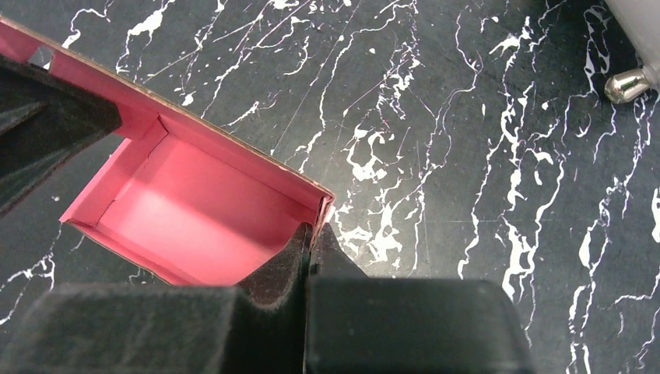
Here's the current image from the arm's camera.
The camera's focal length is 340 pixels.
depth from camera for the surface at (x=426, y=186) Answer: 0.248 m
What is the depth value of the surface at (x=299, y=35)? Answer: 0.264 m
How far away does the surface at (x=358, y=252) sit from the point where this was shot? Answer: 0.228 m
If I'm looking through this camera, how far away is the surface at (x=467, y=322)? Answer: 0.031 m
